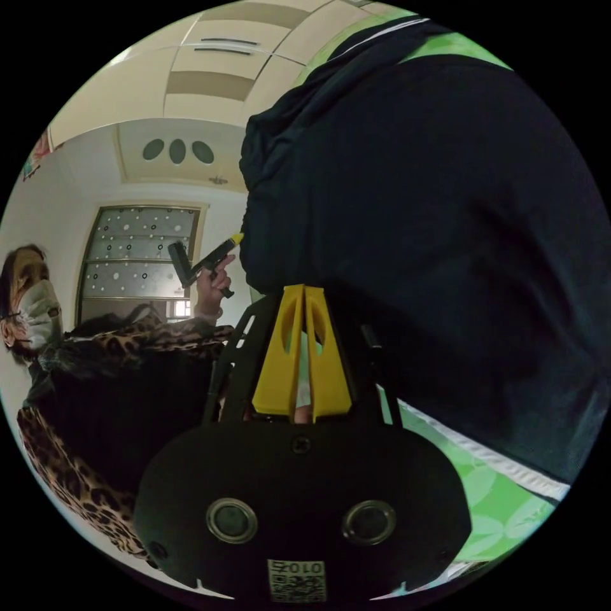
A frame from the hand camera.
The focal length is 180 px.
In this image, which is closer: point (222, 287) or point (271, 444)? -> point (271, 444)
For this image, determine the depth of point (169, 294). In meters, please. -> 1.53 m
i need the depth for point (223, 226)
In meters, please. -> 1.74 m
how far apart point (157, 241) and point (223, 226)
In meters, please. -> 0.75 m
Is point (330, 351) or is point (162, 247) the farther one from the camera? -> point (162, 247)
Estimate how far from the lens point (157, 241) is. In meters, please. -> 1.40 m
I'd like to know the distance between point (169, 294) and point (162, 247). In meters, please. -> 0.51 m
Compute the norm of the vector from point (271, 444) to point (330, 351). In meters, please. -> 0.05 m
